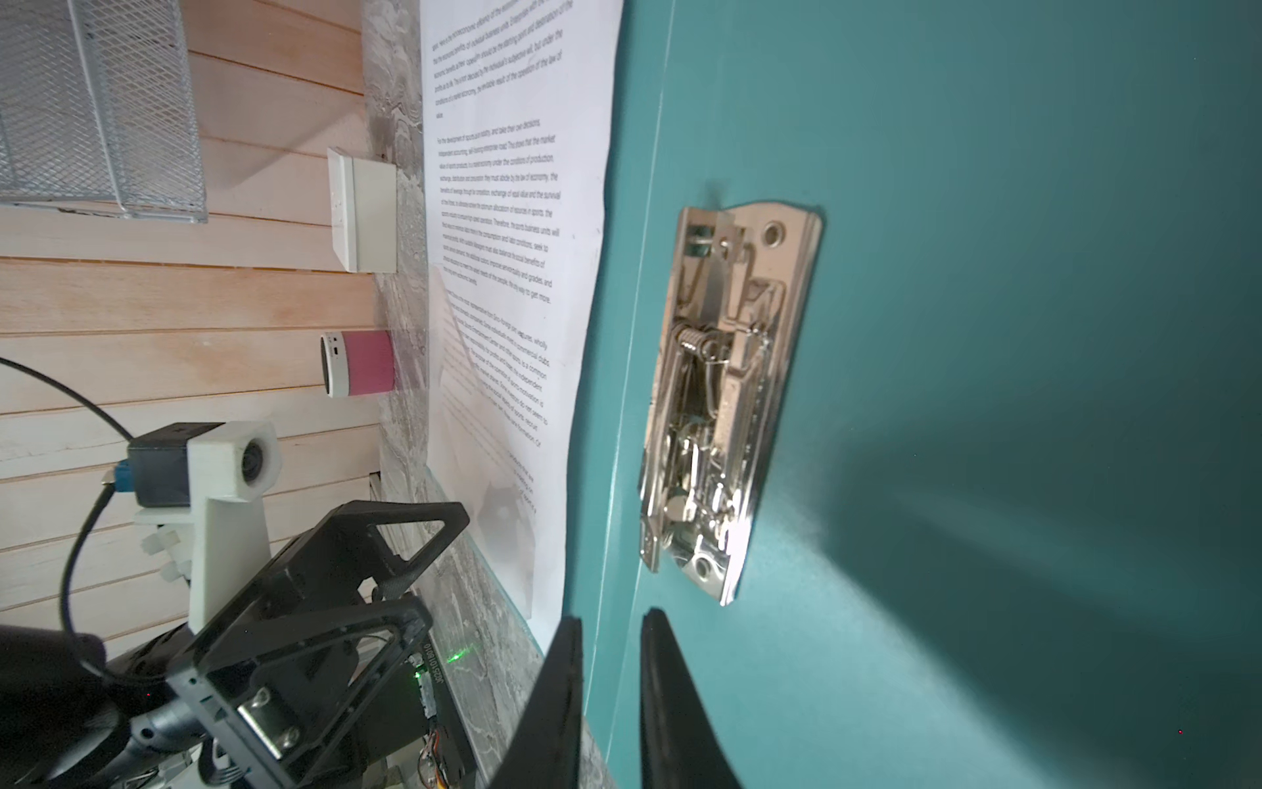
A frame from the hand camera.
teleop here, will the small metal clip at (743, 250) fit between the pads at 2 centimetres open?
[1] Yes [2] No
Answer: [2] No
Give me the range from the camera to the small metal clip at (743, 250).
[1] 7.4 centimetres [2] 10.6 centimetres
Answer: [2] 10.6 centimetres
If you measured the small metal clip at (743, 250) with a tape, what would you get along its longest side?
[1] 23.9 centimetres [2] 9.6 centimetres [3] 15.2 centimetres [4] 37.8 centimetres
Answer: [2] 9.6 centimetres
